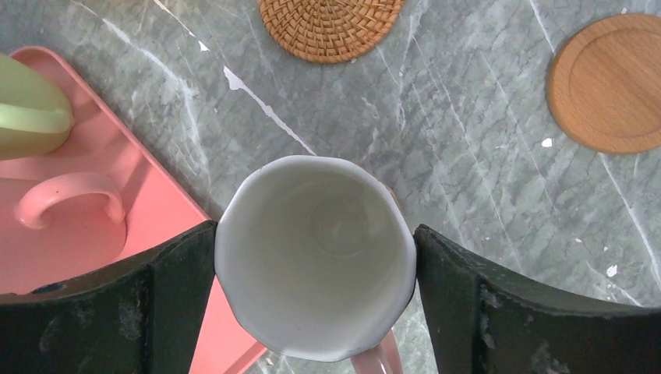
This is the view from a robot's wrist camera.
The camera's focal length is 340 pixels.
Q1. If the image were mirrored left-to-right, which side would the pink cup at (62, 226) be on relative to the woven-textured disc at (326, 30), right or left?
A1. right

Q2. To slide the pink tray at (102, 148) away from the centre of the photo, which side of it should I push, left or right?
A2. right

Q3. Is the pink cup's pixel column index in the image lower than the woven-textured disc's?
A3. yes

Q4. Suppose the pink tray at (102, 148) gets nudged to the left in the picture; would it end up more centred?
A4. no

